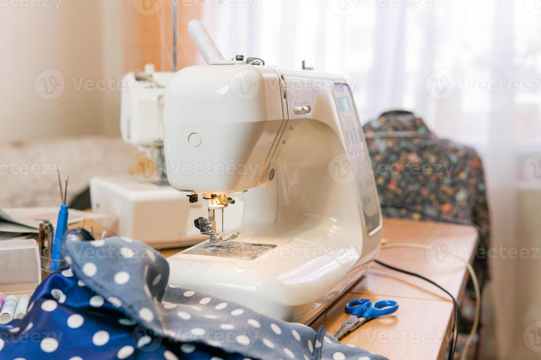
Depth to the presser foot, please. (in meters) It's roughly 0.974 metres from the lens.
Could you estimate how far the blue seam ripper is from the camera? (in meters) 0.999 metres or so.
Say whether the white thread spool at (204,41) is located less than 2.1 metres from the camera that shot this. Return a boolean. True
How far is the blue-handled scissors from me, looking through this camera? (in meters) Roughly 0.972 metres from the viewpoint.
